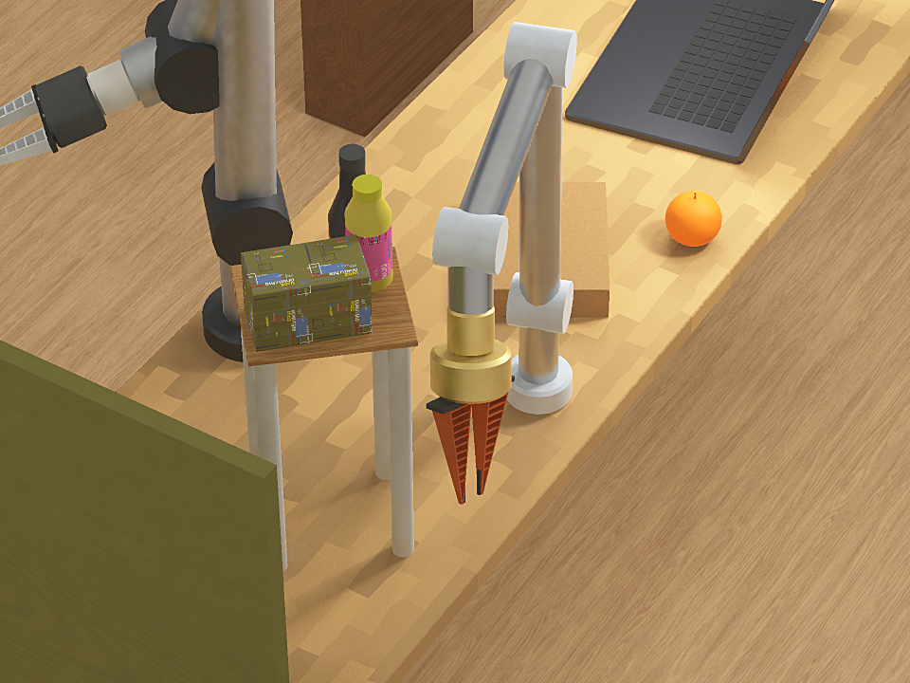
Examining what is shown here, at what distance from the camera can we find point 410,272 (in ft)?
11.88

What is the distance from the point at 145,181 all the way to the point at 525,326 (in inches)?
70.84

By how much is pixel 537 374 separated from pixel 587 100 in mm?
554

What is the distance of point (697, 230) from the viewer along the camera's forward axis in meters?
3.62

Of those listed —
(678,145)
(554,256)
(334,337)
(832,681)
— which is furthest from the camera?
(832,681)

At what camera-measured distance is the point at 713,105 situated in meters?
3.83

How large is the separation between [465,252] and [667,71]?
0.97 m

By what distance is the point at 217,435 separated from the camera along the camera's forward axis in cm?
341.8

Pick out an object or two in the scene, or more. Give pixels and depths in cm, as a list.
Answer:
- box [306, 292]: 301.4 cm
- laptop [698, 72]: 388.6 cm

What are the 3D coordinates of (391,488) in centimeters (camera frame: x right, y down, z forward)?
(-6.7, 15.5, 321.6)

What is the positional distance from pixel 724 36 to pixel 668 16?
0.272 ft

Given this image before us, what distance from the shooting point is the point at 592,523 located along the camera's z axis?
447.1 cm

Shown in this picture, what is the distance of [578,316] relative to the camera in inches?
140.20

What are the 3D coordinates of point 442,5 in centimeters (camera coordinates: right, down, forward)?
(-2.2, -57.7, 520.1)

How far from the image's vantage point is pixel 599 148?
3.79 metres

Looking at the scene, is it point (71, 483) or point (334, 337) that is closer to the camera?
point (71, 483)

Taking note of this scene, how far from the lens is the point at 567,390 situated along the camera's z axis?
343.6 cm

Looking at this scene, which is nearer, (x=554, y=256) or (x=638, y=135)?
(x=554, y=256)
